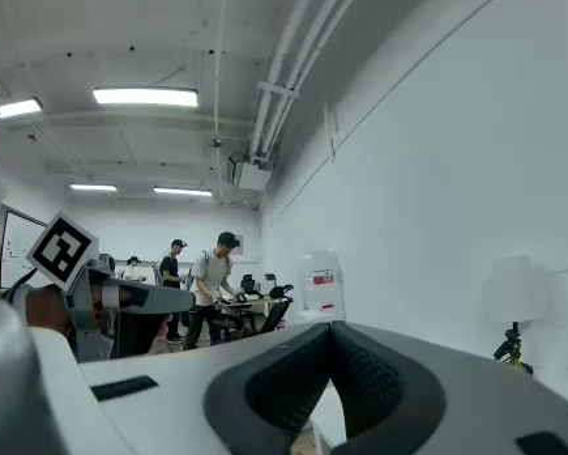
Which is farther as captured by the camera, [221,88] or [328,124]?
[221,88]

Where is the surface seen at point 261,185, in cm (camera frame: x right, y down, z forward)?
(-45.9, -84.7, 399.6)

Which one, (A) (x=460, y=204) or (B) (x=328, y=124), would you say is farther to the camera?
(B) (x=328, y=124)

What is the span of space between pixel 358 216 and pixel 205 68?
2854mm

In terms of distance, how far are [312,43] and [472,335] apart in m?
2.05

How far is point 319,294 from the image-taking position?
1407 mm

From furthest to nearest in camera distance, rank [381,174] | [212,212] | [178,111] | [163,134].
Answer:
1. [212,212]
2. [163,134]
3. [178,111]
4. [381,174]

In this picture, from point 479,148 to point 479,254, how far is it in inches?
15.67

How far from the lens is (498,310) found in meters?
0.33

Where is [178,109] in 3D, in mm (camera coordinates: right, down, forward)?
(-1810, -1872, 2901)

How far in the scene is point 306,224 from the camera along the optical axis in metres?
2.22

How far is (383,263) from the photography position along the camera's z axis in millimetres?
990

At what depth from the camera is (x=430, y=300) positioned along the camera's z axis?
2.201 ft

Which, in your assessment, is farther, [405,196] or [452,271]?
[405,196]

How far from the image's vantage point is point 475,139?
18.53 inches

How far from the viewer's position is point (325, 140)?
1.80 meters

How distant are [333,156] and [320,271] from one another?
0.98 metres

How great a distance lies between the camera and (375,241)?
1.06 metres

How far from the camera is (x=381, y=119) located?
1.01 meters

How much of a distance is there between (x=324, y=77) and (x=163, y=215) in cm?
529.8

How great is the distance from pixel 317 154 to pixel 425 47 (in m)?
1.41

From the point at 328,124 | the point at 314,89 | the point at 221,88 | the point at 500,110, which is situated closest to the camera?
the point at 500,110

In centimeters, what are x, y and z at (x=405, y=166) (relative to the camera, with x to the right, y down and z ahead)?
(59.8, -31.2, 83.9)
